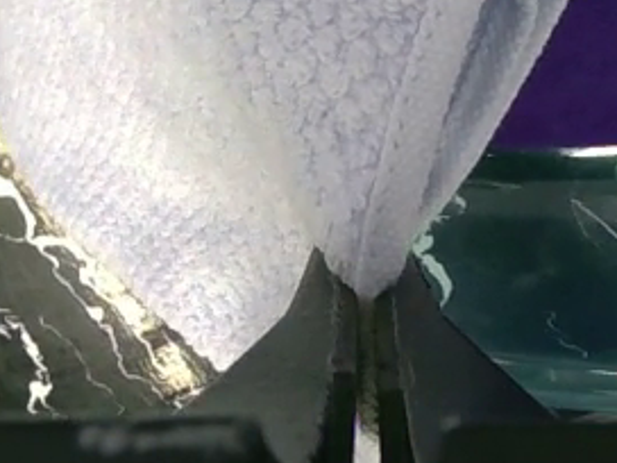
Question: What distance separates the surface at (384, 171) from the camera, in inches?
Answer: Roughly 4.9 inches from the viewpoint.

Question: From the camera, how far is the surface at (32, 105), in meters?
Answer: It's 0.185 meters away.

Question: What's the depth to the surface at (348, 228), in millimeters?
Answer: I'd estimate 128 millimeters.

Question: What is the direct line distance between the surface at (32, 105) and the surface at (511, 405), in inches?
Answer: Roughly 5.3 inches in a straight line.

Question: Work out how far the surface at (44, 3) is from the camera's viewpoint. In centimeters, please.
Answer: About 16.9 centimeters from the camera.

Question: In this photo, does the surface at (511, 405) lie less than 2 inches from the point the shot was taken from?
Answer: No.

